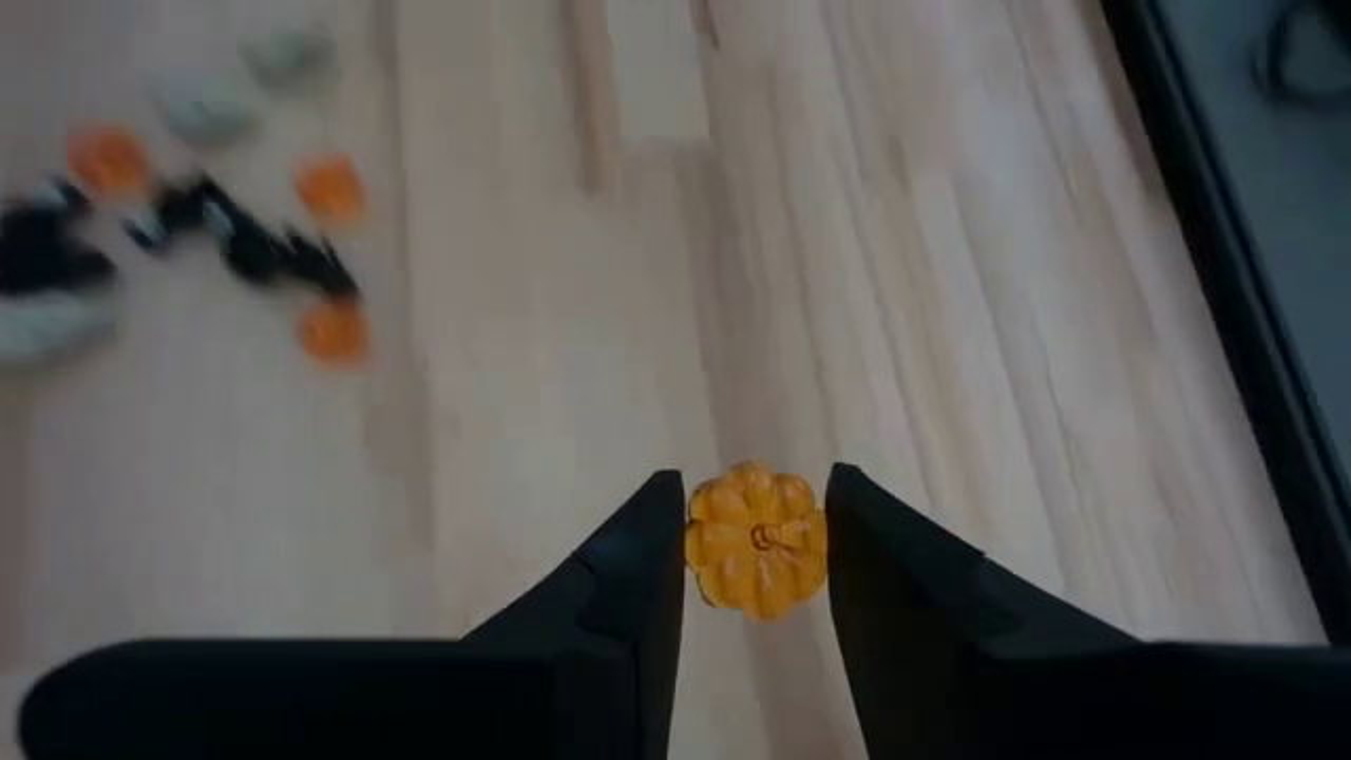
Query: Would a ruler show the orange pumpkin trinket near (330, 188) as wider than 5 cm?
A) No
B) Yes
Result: A)
